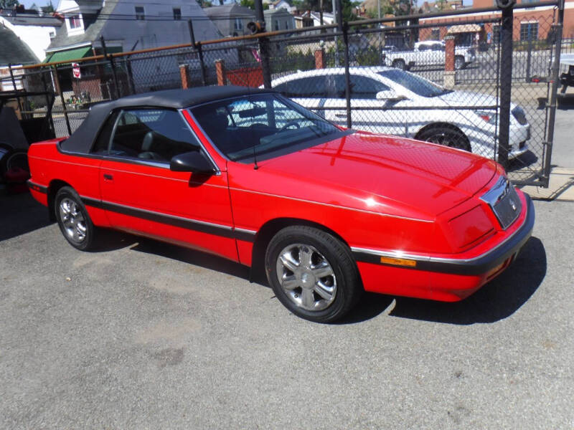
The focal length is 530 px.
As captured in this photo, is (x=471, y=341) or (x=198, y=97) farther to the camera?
(x=198, y=97)

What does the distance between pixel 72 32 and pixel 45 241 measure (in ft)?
133

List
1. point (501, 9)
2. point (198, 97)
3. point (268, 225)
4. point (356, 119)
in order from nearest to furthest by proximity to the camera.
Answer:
point (268, 225)
point (198, 97)
point (501, 9)
point (356, 119)

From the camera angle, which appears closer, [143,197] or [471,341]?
[471,341]

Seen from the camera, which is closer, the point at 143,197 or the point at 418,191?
the point at 418,191

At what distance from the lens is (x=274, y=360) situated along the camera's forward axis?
345 cm

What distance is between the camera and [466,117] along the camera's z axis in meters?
7.35

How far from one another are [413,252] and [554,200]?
3574mm

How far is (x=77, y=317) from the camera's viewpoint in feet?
14.1

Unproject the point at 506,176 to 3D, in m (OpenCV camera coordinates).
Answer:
(1.74, -0.30, 4.21)

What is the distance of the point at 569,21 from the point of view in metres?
45.5

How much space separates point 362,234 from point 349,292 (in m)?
0.43

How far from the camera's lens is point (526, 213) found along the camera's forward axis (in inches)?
156

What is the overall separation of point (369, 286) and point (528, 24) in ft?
14.8

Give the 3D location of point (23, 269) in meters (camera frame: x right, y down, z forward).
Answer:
(-2.70, 0.56, 5.43)

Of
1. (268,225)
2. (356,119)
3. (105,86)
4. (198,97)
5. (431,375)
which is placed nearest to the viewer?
(431,375)

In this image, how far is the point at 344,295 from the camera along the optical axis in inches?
141

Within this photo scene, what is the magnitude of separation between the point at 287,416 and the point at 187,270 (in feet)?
7.74

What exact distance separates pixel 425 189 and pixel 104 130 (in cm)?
321

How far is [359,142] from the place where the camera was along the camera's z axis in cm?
454

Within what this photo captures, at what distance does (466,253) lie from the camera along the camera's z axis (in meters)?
3.25

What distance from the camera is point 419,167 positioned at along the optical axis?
3.83 metres

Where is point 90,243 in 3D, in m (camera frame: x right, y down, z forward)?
(-2.08, 0.30, 5.59)
